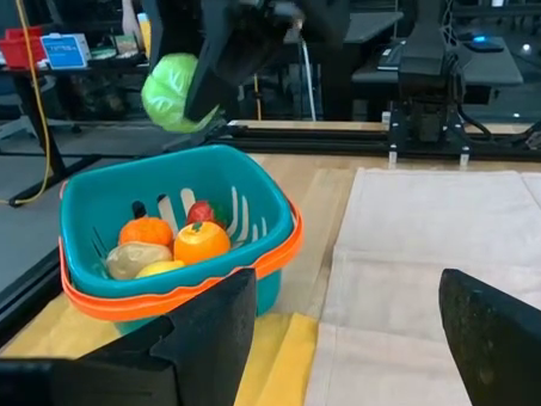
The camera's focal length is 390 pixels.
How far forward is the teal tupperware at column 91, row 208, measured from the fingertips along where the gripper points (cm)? 25.3 centimeters from the fingertips.
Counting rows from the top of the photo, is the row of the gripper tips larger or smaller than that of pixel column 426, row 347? The row number is smaller for the gripper tips.
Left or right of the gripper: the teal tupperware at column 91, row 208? Left, I think.
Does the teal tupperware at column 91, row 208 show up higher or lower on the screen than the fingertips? In the photo, the teal tupperware at column 91, row 208 appears higher than the fingertips.
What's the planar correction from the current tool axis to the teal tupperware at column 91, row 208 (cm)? You'd move 22.6 centimeters left and 6.1 centimeters down.
